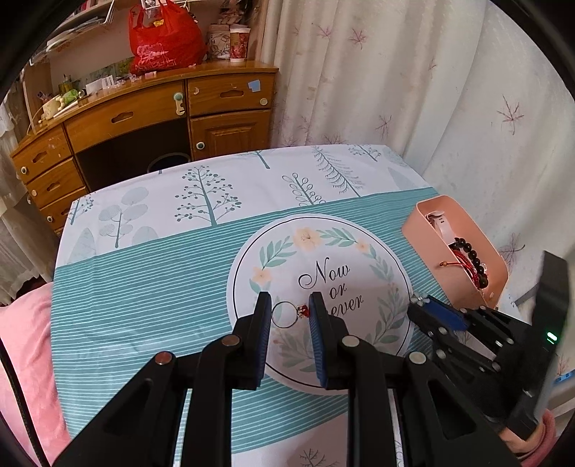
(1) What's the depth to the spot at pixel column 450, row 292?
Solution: 218 mm.
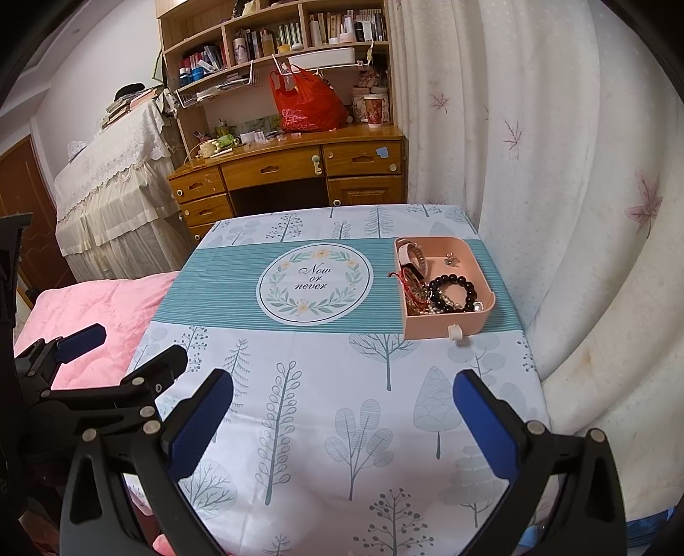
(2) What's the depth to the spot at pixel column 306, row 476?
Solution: 231 mm.
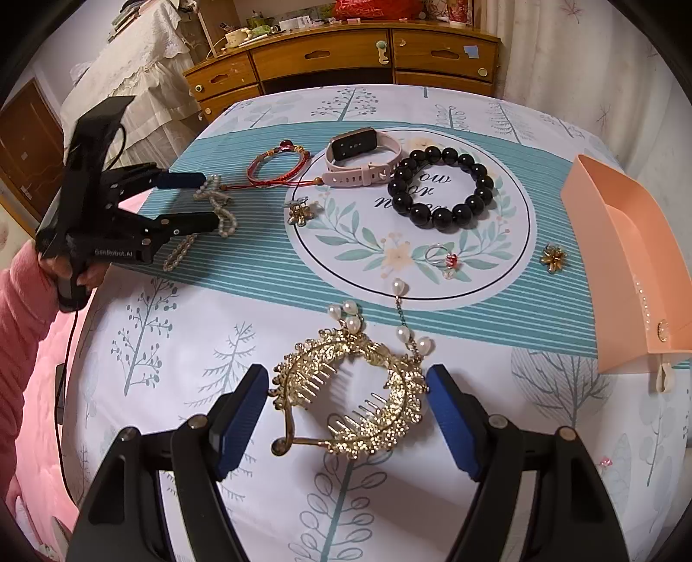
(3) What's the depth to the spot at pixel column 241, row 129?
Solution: 288 mm.
